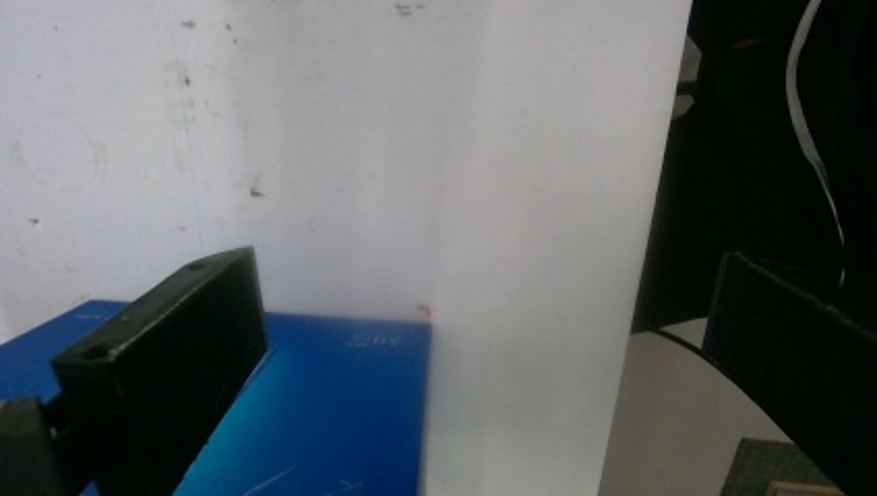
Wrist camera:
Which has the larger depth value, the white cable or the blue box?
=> the white cable
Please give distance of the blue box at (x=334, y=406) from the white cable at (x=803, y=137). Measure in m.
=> ~0.400 m
